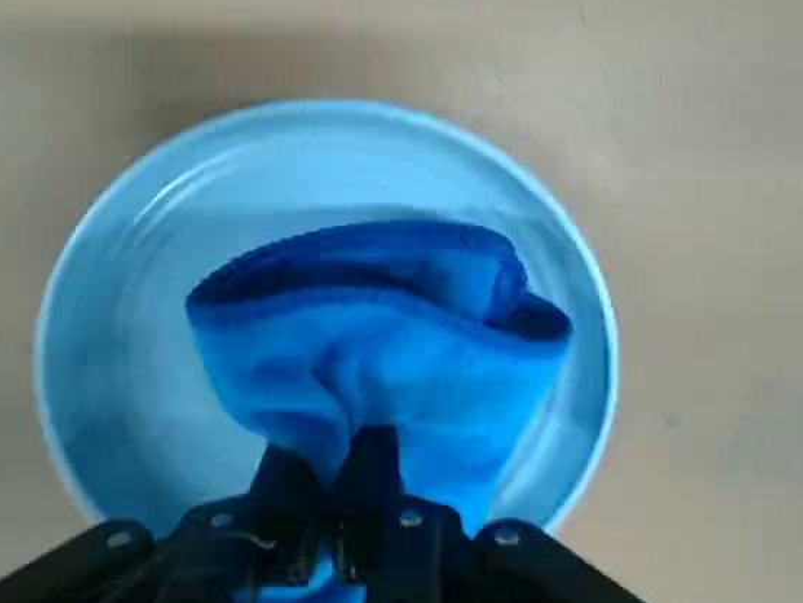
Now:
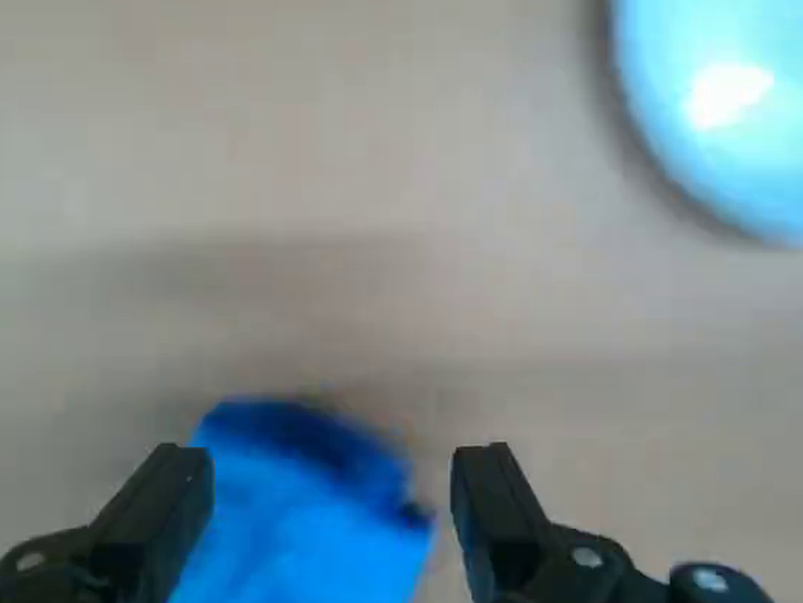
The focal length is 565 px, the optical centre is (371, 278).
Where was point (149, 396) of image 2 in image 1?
out of view
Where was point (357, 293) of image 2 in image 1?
out of view
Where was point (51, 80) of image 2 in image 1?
out of view
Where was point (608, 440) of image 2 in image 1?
out of view
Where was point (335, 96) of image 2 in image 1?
out of view
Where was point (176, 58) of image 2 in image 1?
out of view
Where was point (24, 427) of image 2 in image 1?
out of view
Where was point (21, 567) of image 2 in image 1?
on the gripper
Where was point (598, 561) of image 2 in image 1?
on the gripper
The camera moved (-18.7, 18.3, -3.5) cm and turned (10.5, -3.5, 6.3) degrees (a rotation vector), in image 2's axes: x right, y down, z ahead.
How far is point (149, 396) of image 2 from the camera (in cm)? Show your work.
Same point in image 1: out of view, so can't triangulate
Depth by eye ≈ 26.3 cm
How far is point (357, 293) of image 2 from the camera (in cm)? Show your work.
Same point in image 1: out of view, so can't triangulate
Depth by eye ≈ 25.6 cm
